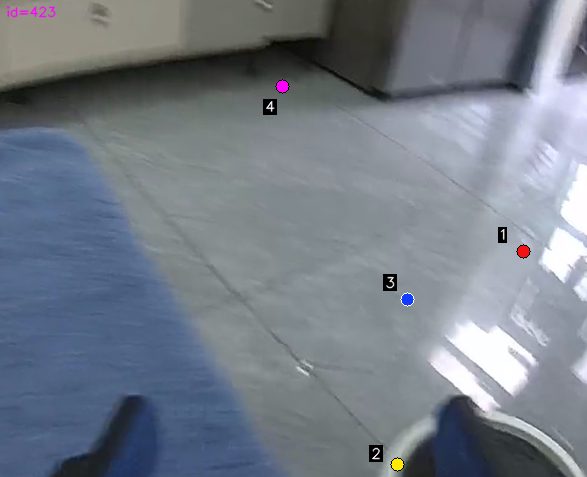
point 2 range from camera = 19 inches
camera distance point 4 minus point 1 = 20 inches
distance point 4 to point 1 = 39 inches
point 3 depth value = 44 inches
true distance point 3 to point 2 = 25 inches
